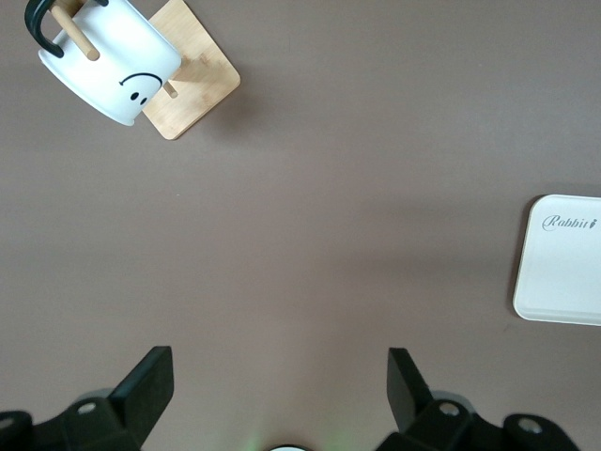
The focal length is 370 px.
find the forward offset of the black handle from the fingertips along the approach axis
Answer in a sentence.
Along the tool axis, the black handle sits beyond the tool tip by 136 millimetres.
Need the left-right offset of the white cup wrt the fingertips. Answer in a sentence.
The TCP must translate sideways to align with the white cup, by 138 millimetres to the left.
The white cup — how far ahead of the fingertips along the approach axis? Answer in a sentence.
In the gripper's forward direction, the gap from the tips to the white cup measures 177 millimetres.
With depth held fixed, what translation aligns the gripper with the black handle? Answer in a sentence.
The end effector points straight at the black handle after shifting 201 millimetres to the left and 213 millimetres up.
